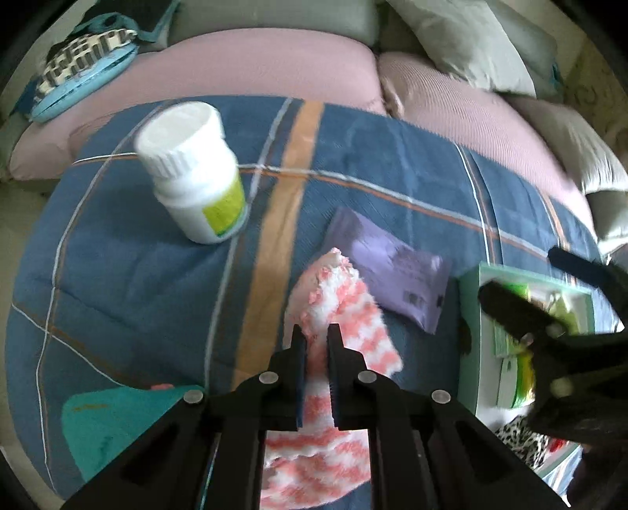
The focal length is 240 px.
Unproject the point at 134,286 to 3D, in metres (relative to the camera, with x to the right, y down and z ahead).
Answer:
(-0.141, 0.013, 0.153)

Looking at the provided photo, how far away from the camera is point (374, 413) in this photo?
6.2 cm

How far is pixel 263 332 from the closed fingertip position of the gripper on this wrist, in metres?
0.042

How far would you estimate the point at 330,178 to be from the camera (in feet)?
0.658

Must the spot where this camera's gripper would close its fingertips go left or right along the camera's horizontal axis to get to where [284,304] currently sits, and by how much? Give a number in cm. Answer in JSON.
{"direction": "left", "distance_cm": 1.9}

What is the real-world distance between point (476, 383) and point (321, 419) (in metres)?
0.114

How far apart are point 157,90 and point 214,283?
1.382 ft

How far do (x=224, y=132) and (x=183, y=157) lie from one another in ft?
0.519

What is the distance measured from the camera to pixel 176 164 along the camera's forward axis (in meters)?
0.099

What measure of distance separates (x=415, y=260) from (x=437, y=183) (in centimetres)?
10.8

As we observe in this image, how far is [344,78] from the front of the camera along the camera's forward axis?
32.1 cm

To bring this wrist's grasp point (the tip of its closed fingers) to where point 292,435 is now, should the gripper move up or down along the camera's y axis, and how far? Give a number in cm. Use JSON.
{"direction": "down", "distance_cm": 4.5}

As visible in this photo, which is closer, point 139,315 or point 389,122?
point 139,315

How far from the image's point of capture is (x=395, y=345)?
15.9 centimetres

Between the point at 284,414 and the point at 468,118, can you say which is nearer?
the point at 284,414

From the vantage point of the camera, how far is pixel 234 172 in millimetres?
140

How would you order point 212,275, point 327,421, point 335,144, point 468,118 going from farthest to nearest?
point 468,118, point 335,144, point 212,275, point 327,421

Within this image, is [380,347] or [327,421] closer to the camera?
[327,421]

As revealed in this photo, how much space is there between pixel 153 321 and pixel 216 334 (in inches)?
2.06

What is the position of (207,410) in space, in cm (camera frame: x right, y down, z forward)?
(-3.4, 4.5, 6.3)

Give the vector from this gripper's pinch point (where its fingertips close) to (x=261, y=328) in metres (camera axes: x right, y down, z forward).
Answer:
(-0.034, 0.005, 0.026)

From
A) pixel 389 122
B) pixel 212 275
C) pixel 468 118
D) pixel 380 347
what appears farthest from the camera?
pixel 468 118

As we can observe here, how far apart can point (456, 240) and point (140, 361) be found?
0.284m

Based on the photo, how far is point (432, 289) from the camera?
16.7 cm

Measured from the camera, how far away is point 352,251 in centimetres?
16.5

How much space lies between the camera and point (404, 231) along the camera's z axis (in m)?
0.191

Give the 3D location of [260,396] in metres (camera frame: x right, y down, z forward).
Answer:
(-0.017, 0.040, 0.068)
